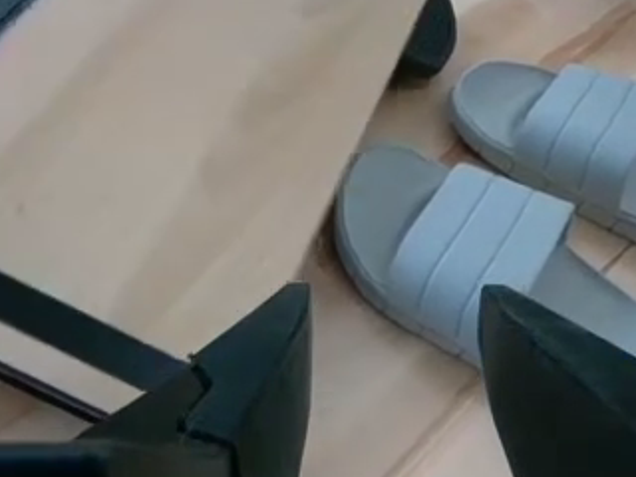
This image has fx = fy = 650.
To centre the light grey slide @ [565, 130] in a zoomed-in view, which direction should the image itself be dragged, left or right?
left
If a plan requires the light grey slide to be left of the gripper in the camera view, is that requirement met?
no
